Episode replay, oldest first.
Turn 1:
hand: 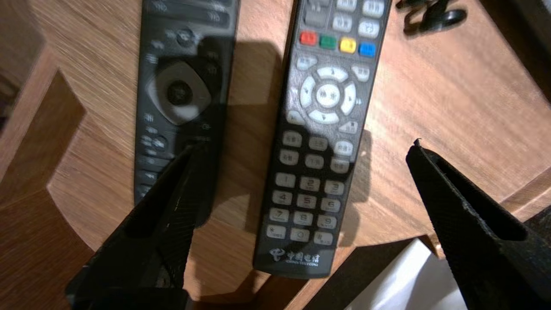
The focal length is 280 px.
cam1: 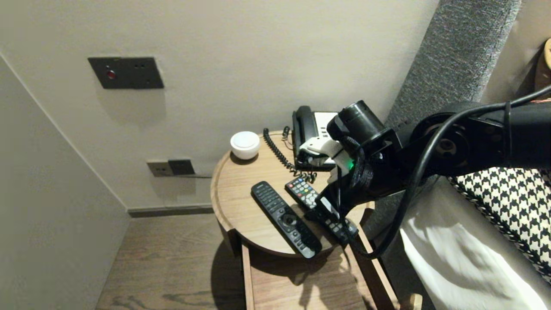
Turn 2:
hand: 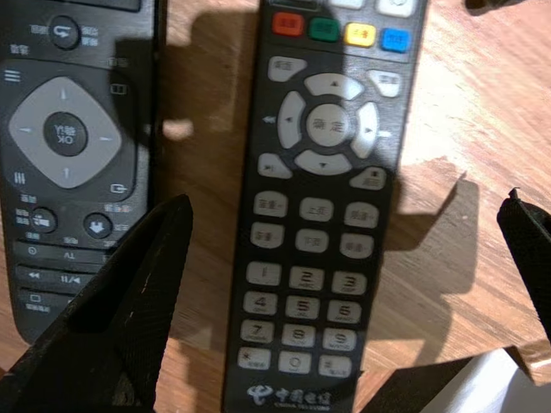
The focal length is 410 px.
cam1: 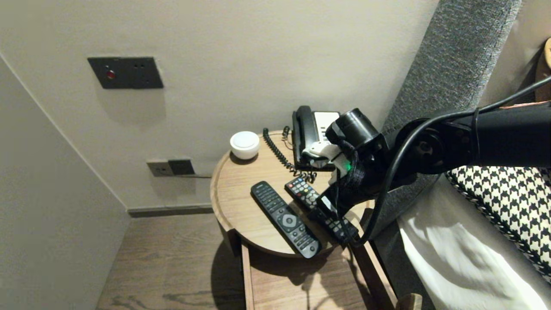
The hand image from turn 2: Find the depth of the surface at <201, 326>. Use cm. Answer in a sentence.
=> I'd say 16.2 cm.
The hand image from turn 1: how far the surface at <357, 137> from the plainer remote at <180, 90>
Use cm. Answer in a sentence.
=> It's about 9.8 cm.
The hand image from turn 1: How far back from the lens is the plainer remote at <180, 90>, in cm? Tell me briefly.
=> 14.2 cm.
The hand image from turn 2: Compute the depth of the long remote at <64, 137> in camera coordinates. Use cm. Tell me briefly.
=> 12.3 cm, roughly.
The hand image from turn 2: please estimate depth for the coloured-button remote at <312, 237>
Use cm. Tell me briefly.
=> Maybe 13.0 cm.
